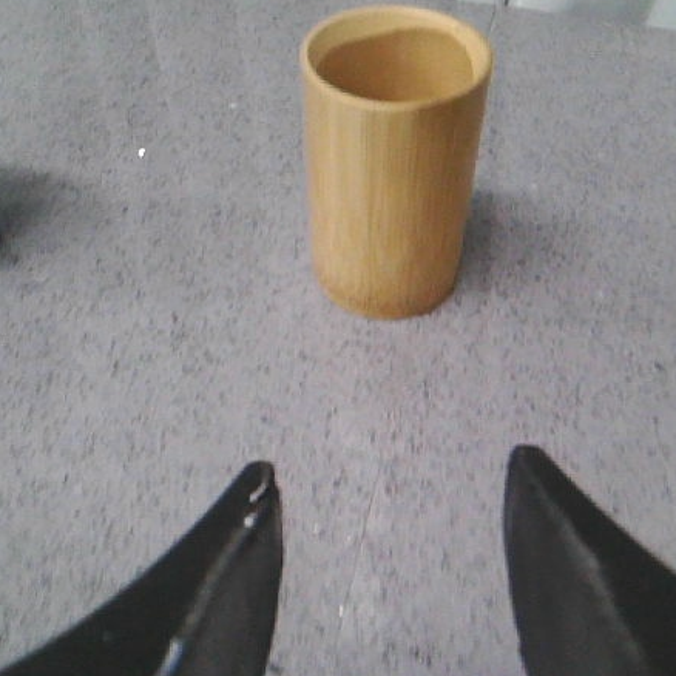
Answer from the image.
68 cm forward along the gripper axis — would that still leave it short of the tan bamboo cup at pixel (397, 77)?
Nope
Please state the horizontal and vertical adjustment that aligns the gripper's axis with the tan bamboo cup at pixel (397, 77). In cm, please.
Left by 0.0 cm and up by 4.5 cm
